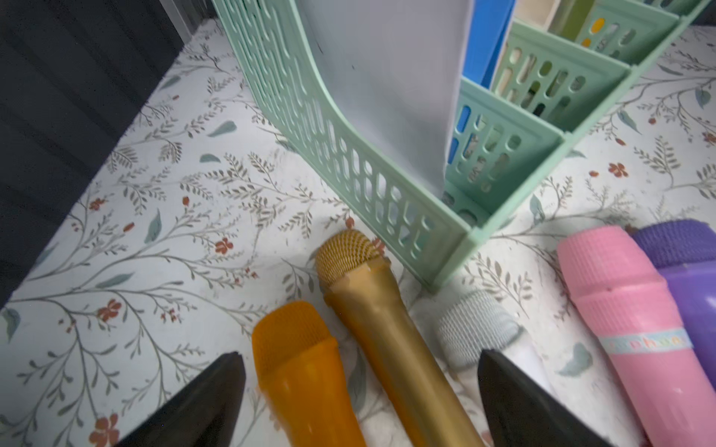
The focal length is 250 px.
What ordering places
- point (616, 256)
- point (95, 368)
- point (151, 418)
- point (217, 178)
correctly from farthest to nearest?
point (217, 178) > point (95, 368) > point (616, 256) > point (151, 418)

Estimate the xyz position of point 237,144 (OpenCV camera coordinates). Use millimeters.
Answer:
(-126, -77, 263)

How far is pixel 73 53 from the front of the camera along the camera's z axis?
27.5 cm

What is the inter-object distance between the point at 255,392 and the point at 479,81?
0.789 feet

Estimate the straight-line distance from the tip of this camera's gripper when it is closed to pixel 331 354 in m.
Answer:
0.053

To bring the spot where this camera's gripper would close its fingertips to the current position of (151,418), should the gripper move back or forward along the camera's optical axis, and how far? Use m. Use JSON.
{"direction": "back", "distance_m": 0.030}

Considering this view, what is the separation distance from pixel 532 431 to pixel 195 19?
58.8 centimetres

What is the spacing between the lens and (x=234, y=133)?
27.1 cm

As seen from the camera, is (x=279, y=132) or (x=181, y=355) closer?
(x=181, y=355)

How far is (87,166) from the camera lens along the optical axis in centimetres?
29.2

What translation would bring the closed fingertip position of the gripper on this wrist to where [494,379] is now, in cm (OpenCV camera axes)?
(4.9, 0.2, -0.6)

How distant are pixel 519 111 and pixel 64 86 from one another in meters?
0.434

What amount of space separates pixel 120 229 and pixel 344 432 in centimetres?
24.7

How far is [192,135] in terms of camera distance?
10.77 inches

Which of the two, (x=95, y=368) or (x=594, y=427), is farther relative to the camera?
(x=95, y=368)

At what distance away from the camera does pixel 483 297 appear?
146mm

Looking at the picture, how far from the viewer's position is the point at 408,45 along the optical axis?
0.100 m

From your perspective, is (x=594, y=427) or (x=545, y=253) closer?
(x=594, y=427)

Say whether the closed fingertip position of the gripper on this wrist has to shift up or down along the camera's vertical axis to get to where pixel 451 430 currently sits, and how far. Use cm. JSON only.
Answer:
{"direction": "down", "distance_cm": 4.9}

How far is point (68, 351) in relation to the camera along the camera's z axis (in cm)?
18.0

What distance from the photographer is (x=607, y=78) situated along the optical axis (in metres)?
0.168

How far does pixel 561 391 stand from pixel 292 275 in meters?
0.196

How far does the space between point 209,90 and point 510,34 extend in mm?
321

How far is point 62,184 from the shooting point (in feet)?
0.886

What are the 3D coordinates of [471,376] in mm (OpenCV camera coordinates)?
(60, 76, 132)

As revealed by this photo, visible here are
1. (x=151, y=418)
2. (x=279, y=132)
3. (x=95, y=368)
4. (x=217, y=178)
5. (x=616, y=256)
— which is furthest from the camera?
(x=279, y=132)

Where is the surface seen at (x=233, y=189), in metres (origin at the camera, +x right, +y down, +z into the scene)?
(-0.118, -0.030, 0.239)
